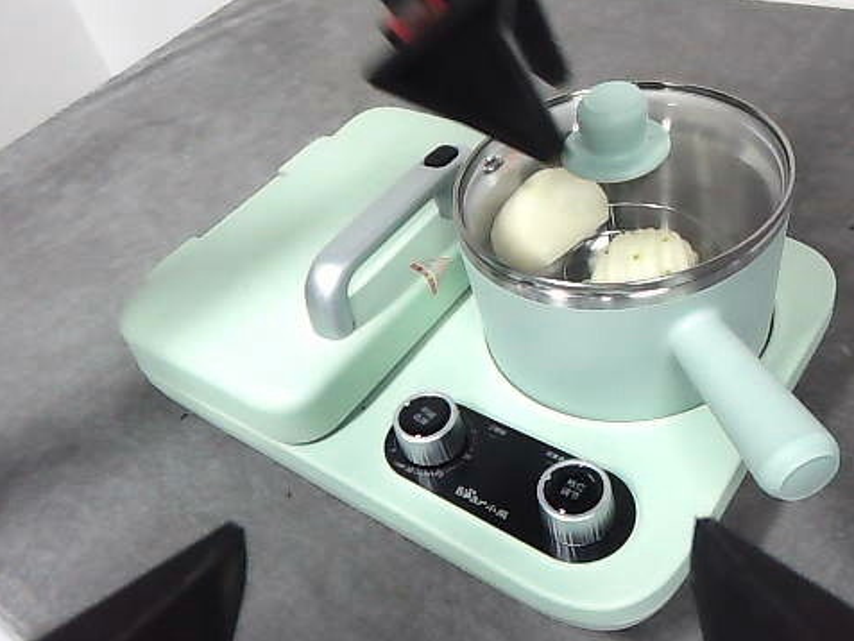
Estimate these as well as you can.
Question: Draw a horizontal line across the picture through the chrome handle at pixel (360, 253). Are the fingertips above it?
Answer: No.

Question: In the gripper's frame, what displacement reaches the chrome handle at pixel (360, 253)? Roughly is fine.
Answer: 0.06 meters to the left, 0.03 meters down, 0.30 meters forward.

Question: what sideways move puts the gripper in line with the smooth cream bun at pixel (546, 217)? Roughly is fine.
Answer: 0.04 meters to the right.

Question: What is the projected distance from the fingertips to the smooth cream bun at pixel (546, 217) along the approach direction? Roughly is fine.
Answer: 0.31 meters.

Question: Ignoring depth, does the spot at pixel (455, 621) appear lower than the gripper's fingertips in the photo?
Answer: Yes.

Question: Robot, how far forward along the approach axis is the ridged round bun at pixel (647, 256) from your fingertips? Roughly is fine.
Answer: 0.26 meters.

